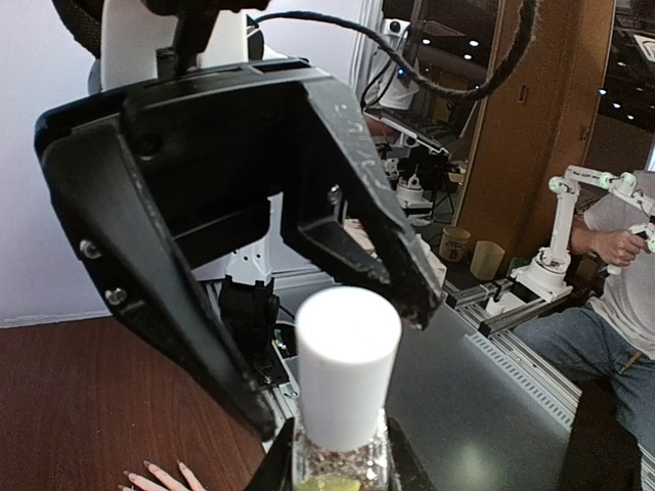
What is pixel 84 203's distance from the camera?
0.201 feet

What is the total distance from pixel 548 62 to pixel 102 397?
3054 millimetres

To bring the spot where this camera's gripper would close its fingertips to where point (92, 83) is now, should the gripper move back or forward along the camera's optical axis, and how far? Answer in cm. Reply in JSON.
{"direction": "forward", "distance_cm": 4.3}

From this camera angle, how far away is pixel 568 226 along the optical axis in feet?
2.513

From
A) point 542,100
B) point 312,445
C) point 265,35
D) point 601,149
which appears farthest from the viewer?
point 601,149

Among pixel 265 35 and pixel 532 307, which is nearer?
pixel 265 35

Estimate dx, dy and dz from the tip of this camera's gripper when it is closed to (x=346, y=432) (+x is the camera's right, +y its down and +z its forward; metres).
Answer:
(0.001, -0.022, -0.037)

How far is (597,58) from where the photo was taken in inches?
71.10

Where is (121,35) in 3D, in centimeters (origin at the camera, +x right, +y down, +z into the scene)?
(-6.8, -7.0, 7.9)

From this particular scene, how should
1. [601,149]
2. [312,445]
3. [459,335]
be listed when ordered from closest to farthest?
[312,445] < [459,335] < [601,149]

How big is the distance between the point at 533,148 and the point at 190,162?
2.826m

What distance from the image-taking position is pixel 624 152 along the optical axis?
8.964 ft

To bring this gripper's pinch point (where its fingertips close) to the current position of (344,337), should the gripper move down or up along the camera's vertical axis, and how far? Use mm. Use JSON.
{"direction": "up", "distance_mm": 42}

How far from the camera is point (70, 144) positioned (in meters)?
0.063

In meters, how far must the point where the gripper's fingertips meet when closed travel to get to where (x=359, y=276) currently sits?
0.050

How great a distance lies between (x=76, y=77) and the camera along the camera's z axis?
404 mm

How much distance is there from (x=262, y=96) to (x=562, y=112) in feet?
8.958

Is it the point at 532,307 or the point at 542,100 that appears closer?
the point at 532,307

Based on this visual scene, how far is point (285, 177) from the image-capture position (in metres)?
0.126

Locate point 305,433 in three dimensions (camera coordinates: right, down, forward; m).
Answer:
(-0.007, 0.038, 0.068)

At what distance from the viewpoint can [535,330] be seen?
727 mm

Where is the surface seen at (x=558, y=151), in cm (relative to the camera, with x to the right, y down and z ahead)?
(169.9, -80.1, 218.4)

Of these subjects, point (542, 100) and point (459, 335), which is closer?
point (459, 335)

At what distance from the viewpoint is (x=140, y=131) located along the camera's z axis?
7.7 cm

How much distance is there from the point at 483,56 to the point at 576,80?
75.86 inches

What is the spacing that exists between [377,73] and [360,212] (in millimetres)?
654

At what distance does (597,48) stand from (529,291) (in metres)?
2.358
